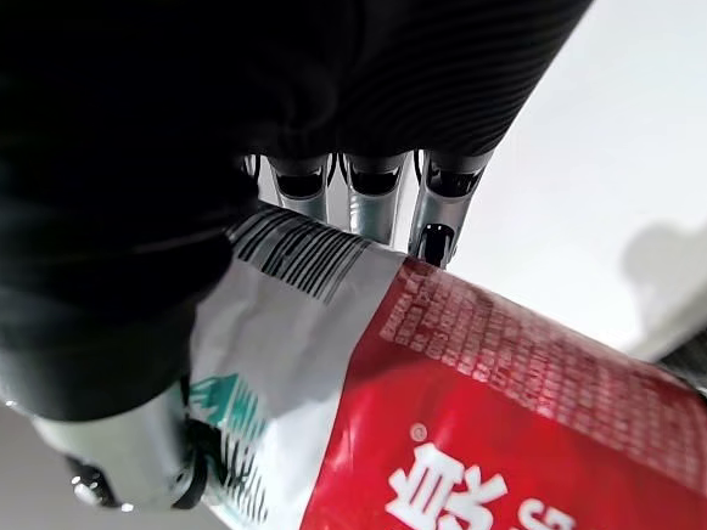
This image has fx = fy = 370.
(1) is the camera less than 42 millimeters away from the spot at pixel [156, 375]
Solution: No.
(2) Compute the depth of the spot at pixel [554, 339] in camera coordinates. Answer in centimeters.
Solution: 8.6 centimeters.
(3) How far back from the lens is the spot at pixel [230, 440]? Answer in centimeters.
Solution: 7.8 centimeters.
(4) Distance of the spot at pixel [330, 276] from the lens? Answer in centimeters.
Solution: 8.8 centimeters.
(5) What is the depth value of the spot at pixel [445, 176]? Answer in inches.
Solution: 4.5 inches.
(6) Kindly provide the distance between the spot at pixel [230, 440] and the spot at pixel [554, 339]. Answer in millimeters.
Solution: 77 millimeters.
